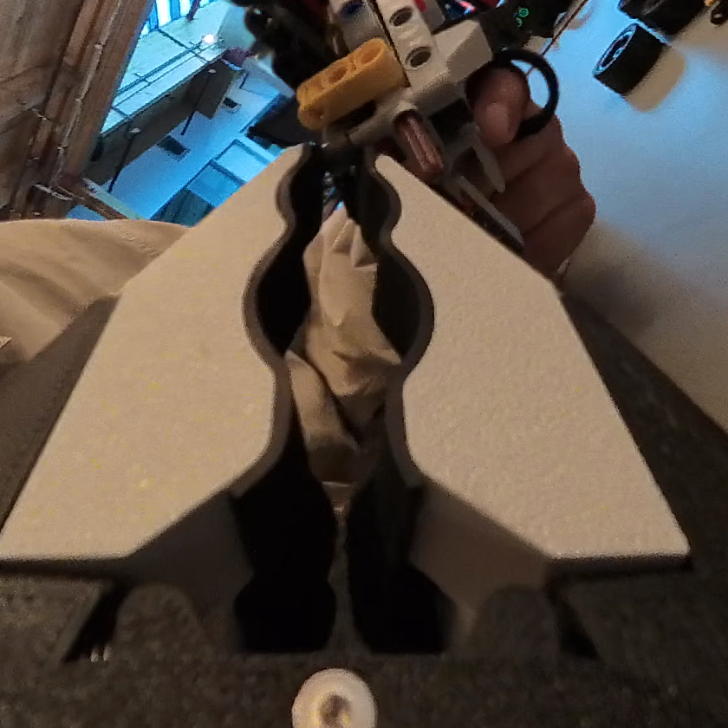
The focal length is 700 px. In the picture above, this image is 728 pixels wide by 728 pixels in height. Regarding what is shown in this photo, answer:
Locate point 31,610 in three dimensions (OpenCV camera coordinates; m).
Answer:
(-0.029, 0.020, 0.064)

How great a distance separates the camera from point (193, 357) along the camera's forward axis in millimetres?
86

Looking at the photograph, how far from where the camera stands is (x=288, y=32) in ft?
0.54

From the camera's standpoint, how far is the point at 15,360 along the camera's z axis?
433mm

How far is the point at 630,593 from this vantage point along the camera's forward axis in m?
0.07

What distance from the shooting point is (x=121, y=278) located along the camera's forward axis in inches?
19.09

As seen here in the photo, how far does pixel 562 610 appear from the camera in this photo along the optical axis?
67 mm

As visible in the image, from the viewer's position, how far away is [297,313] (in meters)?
0.11

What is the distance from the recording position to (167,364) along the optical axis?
0.09 meters

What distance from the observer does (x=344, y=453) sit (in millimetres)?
479

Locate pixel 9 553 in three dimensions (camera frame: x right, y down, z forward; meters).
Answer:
(-0.033, 0.016, 0.068)
